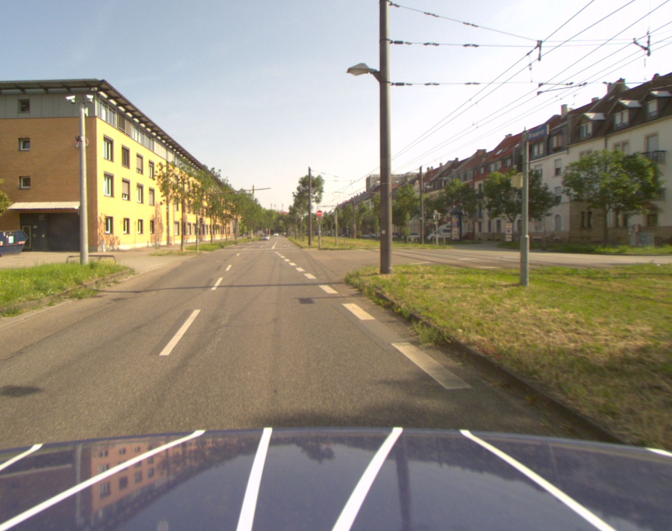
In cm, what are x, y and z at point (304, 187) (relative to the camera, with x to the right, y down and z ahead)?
(-406, -915, 4420)

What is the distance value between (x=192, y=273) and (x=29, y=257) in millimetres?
16316

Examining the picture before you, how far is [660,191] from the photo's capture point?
3421 centimetres

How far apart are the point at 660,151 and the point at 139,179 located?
5024 centimetres

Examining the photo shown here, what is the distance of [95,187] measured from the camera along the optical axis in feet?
90.7

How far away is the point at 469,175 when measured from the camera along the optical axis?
76929 mm

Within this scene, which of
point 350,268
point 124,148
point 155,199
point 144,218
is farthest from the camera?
point 155,199

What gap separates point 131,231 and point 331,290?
30.9 m

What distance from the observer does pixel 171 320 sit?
7.29 metres

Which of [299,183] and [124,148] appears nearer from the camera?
[124,148]

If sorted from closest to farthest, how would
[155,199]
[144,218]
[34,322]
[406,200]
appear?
1. [34,322]
2. [144,218]
3. [155,199]
4. [406,200]

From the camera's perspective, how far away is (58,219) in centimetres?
2790

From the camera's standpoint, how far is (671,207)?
133 ft

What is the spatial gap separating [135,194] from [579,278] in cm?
3613

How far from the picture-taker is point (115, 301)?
9.91 meters

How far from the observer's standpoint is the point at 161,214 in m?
43.8

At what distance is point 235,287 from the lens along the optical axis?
12064 millimetres

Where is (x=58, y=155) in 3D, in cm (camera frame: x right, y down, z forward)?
(-2247, -881, 2695)

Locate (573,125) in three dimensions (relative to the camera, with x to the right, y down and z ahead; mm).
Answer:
(27855, -17061, 51199)

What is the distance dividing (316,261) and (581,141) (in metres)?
42.3

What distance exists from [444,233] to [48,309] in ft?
201

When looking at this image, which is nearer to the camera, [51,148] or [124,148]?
[51,148]

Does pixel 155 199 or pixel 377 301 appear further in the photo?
pixel 155 199
